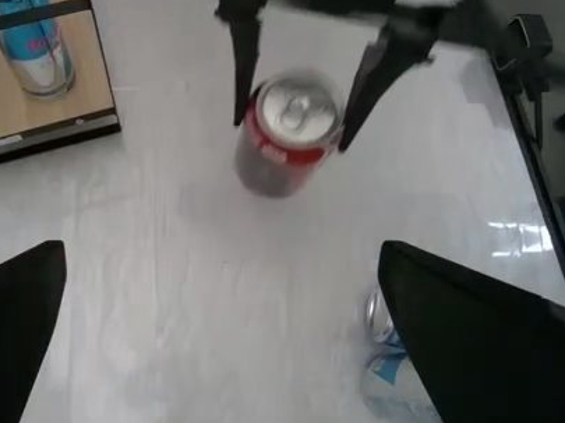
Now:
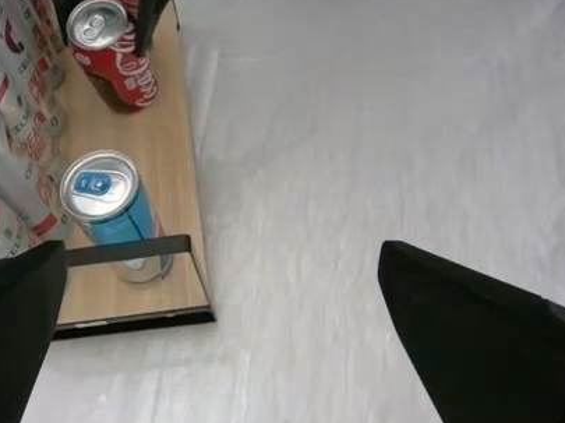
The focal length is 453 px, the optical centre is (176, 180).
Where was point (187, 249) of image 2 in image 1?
[88, 8]
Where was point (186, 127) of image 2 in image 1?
out of view
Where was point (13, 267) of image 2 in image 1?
on the gripper
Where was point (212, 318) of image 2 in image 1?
[118, 129]
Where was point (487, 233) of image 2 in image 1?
[331, 38]
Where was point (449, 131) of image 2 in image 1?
out of view
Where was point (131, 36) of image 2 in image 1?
out of view
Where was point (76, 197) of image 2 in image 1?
out of view
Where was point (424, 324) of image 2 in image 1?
on the gripper
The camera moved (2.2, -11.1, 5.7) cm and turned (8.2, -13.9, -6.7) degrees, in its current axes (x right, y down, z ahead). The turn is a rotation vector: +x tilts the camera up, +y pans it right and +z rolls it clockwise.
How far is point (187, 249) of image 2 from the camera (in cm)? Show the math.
In image 1: (88, 8)
Lens distortion: small
Without the rotation = (88, 8) rotated by (-8.2, 13.9, 6.7) degrees = (216, 78)
Shift in y = 78 - 249 = -171 px
Pixels from centre = 78 - 180 = -102 px
Depth = (focal length * move down - pixels from centre * move ahead) / shift = (453 * (-11.1) - (-102) * 5.7) / (-171) = (-5028.3 - (-581.4)) / (-171) = -4446.9 / (-171) = 26.0 cm
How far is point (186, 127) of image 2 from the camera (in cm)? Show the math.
In image 1: out of view, so can't triangulate
Depth ~ 47.3 cm
